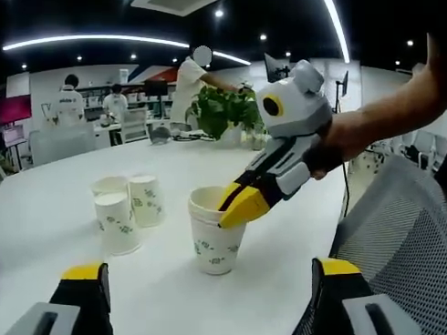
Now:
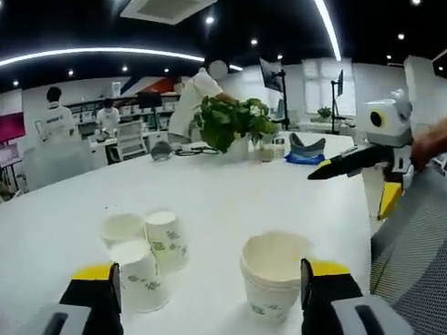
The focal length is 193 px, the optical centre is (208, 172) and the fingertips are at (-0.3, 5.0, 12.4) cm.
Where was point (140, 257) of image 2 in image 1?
[119, 200]
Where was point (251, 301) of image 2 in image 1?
[199, 239]
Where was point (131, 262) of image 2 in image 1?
[110, 204]
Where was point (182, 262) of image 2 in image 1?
[157, 221]
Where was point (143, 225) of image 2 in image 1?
[127, 184]
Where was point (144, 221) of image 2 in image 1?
[129, 181]
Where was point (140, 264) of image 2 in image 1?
[118, 206]
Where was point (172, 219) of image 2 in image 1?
[151, 180]
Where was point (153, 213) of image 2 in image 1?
[138, 176]
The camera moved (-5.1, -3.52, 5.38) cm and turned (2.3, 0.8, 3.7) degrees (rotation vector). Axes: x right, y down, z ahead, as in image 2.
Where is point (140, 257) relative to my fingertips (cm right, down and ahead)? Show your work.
In image 1: (119, 200)
Lens distortion: too large to triangulate
Estimated depth ≈ 18.8 cm
Right of the camera ≈ -7.4 cm
Down from the camera ≈ 9.2 cm
From the fingertips = (right, down, depth) - fingertips = (-7.4, 9.2, 18.8) - (-0.3, 5.0, 12.4) = (-7.1, 4.2, 6.4) cm
Is that point where the fingertips would close? no
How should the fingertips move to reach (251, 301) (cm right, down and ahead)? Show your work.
In image 1: (199, 239)
Lens distortion: too large to triangulate
Estimated depth ≈ 16.1 cm
Right of the camera ≈ 4.4 cm
Down from the camera ≈ 13.1 cm
From the fingertips = (right, down, depth) - fingertips = (4.4, 13.1, 16.1) - (-0.3, 5.0, 12.4) = (4.7, 8.1, 3.7) cm
Is that point where the fingertips would close? no
